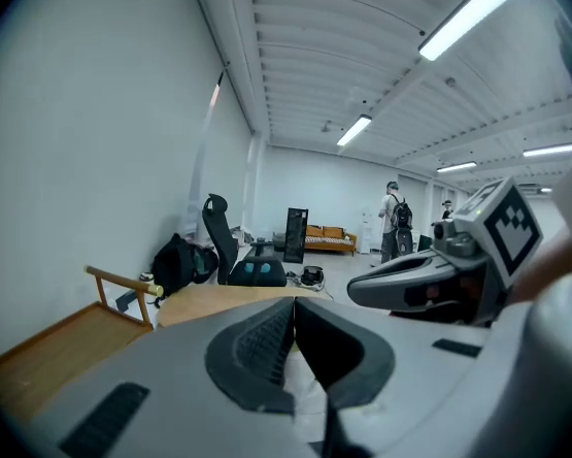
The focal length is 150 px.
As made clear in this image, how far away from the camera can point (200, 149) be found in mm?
1322

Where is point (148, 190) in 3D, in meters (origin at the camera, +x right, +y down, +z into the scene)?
(-0.891, -0.236, 0.805)

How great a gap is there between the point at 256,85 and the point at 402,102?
7.524 ft

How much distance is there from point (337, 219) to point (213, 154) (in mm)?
3454

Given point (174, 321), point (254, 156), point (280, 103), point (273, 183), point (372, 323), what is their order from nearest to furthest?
point (372, 323)
point (174, 321)
point (280, 103)
point (254, 156)
point (273, 183)

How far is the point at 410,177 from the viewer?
4.23 m

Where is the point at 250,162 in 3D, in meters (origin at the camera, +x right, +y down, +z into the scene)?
(-0.746, -1.394, 3.061)

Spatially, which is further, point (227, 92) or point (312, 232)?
point (312, 232)

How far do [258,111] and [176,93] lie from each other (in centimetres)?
189.7

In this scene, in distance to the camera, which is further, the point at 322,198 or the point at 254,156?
the point at 322,198

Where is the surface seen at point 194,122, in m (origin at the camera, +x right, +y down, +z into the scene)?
(-0.829, -0.938, 1.096)

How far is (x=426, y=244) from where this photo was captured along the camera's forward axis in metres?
3.69

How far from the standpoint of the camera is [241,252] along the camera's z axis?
224.1 cm

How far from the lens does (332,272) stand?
2724 millimetres

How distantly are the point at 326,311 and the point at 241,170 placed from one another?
301.3cm

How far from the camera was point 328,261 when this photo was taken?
331.2 centimetres

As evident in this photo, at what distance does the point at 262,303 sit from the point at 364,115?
2769 millimetres

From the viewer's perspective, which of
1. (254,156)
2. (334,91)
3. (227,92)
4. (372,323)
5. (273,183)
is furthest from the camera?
(273,183)

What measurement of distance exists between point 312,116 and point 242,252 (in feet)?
9.38

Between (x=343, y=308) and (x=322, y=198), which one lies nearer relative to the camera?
(x=343, y=308)

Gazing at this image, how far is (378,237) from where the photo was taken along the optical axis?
4148 millimetres

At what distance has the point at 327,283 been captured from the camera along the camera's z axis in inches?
91.67

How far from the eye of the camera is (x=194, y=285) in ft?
3.36
